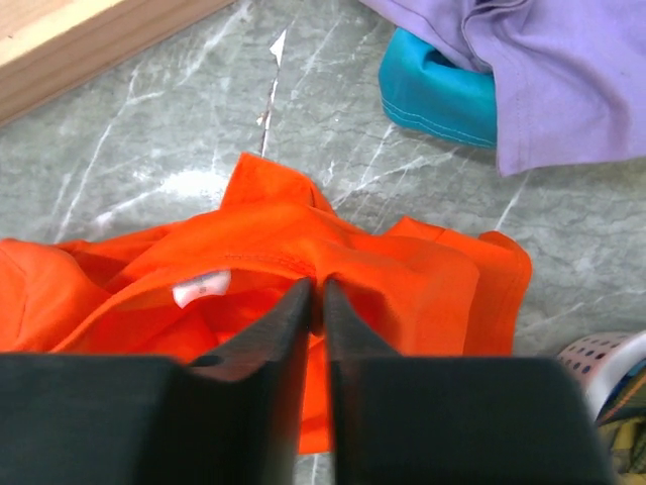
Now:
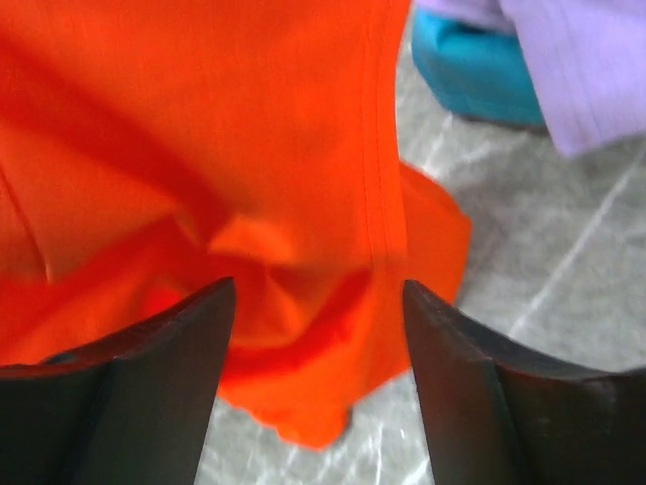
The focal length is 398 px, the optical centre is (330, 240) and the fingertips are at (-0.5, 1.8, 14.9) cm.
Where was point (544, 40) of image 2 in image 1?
[511, 86]
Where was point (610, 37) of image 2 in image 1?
[552, 95]
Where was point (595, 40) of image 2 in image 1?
[542, 95]
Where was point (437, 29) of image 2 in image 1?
[422, 55]
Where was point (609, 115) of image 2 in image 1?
[538, 149]
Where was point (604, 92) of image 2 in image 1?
[541, 133]
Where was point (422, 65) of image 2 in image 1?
[391, 80]
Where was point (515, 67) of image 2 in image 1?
[484, 99]
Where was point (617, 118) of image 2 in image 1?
[542, 153]
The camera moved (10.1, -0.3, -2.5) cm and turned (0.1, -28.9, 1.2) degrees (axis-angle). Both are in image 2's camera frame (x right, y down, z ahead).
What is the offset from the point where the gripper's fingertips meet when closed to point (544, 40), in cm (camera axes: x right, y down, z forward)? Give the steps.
In image 1: (511, 86)
Lens distortion: small
Without the rotation = (511, 86) rotated by (-0.1, 28.9, -1.2) degrees = (858, -2)
Shift in x = 858 − 544 = 314 px
Pixels from centre = 858 − 330 = 528 px
Depth = (focal length × move right − pixels from centre × move ahead) / shift = (398 × 10.1 − 528 × (-2.5)) / 314 = (4019.8 − (-1320)) / 314 = 5339.8 / 314 = 17.0 cm
Right of the camera ≈ 9.3 cm
Down from the camera ≈ -8.6 cm
From the fingertips = (right, down, depth) − fingertips = (9.3, -8.6, 17.0) − (-0.5, 1.8, 14.9) = (9.8, -10.4, 2.1) cm
Between the fingers? no
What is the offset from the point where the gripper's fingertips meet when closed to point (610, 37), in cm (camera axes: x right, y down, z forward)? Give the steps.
In image 1: (552, 95)
Lens distortion: small
Without the rotation = (552, 95) rotated by (-0.1, 28.9, -1.2) degrees = (961, -8)
Shift in x = 961 − 610 = 351 px
Pixels from centre = 961 − 330 = 631 px
Depth = (focal length × move right − pixels from centre × move ahead) / shift = (398 × 10.1 − 631 × (-2.5)) / 351 = (4019.8 − (-1577.5)) / 351 = 5597.3 / 351 = 15.9 cm
Right of the camera ≈ 11.3 cm
Down from the camera ≈ -8.2 cm
From the fingertips = (right, down, depth) − fingertips = (11.3, -8.2, 15.9) − (-0.5, 1.8, 14.9) = (11.8, -10.0, 1.0) cm
Between the fingers? no
